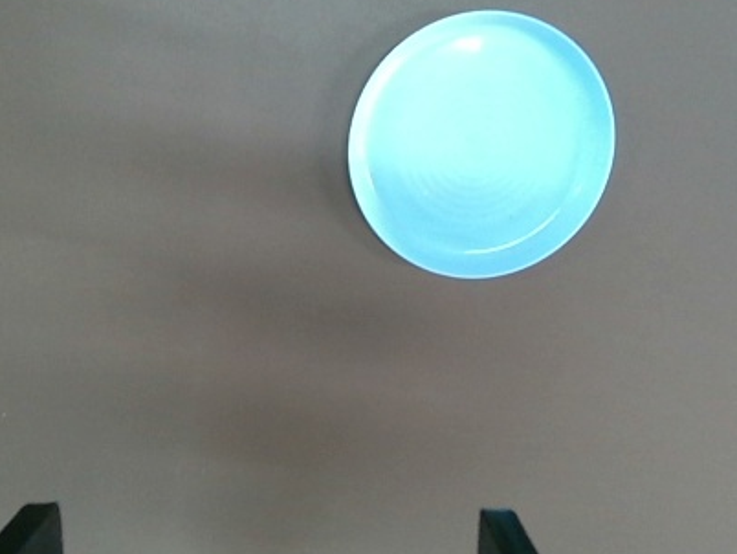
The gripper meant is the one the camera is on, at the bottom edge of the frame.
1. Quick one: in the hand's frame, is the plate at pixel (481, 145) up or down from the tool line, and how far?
Go 0.107 m up.
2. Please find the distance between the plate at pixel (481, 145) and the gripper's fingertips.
About 0.394 m straight-line.
